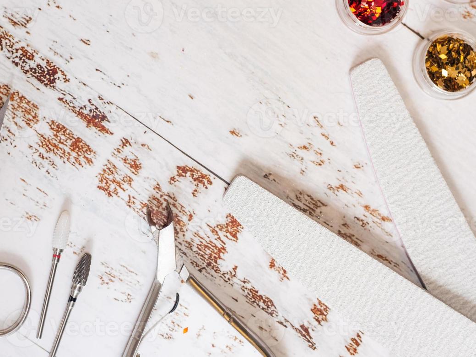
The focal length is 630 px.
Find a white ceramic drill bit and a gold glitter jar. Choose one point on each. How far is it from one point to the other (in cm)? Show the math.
White ceramic drill bit: at (56, 256), depth ~ 23.4 cm
Gold glitter jar: at (449, 65), depth ~ 22.9 cm
Offset across the image ~ 16.0 cm
Depth offset = 23.4 - 22.9 = 0.5 cm
Straight-line distance = sqrt(offset across the image**2 + depth offset**2) = sqrt(16.0**2 + 0.5**2) = 16.0 cm
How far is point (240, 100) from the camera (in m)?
0.238
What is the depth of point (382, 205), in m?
0.239
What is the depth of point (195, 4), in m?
0.237
